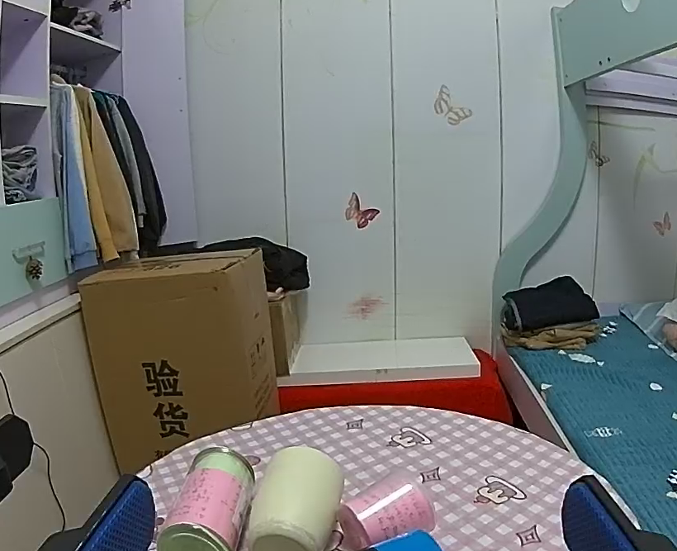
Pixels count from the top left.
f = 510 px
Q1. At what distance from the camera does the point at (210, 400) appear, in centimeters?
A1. 124.5

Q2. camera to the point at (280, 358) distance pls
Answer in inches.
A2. 64.3

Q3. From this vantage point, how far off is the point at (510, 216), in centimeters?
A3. 182.3

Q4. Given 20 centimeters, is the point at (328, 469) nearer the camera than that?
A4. nope

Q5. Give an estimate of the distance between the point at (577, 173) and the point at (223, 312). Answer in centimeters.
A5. 137.2

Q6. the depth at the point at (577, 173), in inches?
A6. 68.6

